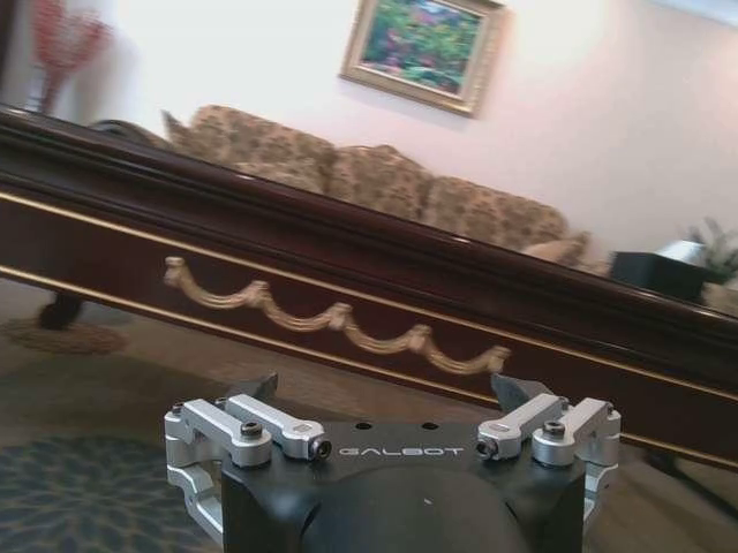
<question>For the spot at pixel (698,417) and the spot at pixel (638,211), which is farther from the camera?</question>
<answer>the spot at pixel (638,211)</answer>
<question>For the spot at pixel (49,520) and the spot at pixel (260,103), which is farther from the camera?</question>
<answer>the spot at pixel (260,103)</answer>
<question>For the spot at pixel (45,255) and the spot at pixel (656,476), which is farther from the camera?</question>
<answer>the spot at pixel (656,476)</answer>
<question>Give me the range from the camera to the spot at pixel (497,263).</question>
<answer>0.567 m</answer>
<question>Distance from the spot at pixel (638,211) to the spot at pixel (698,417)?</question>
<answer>2.538 m</answer>
